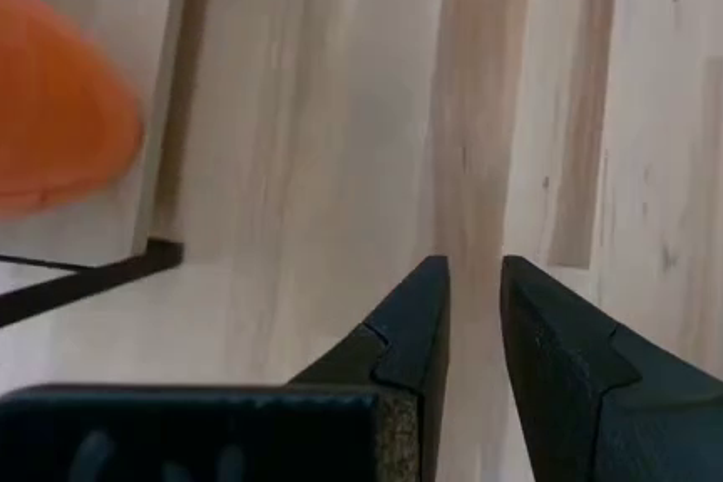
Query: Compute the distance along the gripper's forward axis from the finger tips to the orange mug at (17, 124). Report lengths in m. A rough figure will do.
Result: 0.06
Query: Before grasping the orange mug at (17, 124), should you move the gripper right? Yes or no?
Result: no
